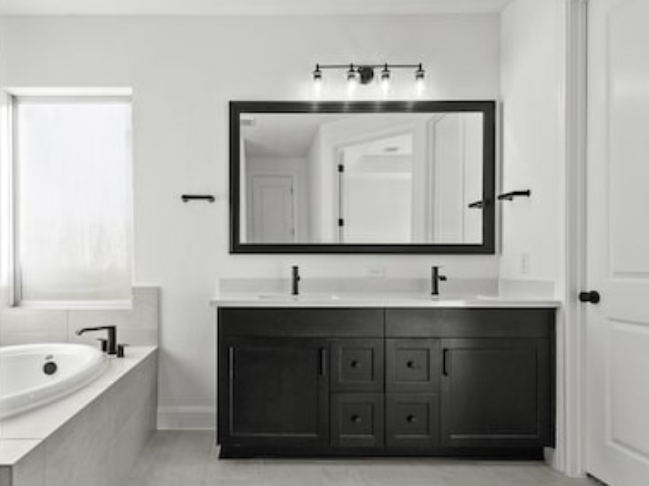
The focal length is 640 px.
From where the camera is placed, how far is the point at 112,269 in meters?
3.72

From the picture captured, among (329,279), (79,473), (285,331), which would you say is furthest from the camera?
(329,279)

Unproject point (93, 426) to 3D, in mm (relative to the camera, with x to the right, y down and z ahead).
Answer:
(-799, 638, 2109)

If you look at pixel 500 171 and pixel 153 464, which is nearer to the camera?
pixel 153 464

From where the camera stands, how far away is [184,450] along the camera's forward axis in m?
3.15

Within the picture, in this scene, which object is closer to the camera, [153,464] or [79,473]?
[79,473]

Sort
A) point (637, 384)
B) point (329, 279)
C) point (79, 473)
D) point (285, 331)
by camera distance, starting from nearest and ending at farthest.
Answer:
point (79, 473), point (637, 384), point (285, 331), point (329, 279)

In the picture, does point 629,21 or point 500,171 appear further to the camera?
point 500,171

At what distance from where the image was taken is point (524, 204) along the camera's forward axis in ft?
11.3

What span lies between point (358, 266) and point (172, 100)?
1434 mm

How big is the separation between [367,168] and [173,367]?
5.26 feet

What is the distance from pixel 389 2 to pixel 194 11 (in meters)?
1.09

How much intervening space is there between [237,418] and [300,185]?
4.58ft

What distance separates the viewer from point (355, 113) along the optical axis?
147 inches

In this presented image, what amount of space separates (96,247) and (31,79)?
1.03m

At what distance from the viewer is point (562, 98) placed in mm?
3027

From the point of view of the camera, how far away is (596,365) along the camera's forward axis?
289 centimetres

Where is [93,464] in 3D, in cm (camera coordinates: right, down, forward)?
(-79, 76, 209)

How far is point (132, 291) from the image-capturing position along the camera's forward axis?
11.7 ft

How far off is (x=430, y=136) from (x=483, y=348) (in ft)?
4.28

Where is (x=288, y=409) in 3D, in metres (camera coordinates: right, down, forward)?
(-0.18, 0.80, 3.03)

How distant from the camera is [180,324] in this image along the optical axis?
11.8ft

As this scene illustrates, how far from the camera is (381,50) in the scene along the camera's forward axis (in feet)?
12.3
